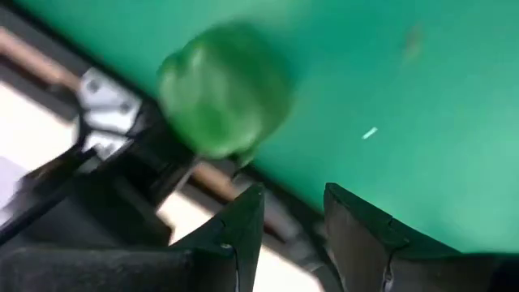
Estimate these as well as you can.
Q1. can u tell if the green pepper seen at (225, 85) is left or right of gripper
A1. Should be left.

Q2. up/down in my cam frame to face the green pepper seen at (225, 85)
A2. I'd say up.

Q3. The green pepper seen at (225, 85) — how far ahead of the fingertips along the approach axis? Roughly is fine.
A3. Still 8 cm.

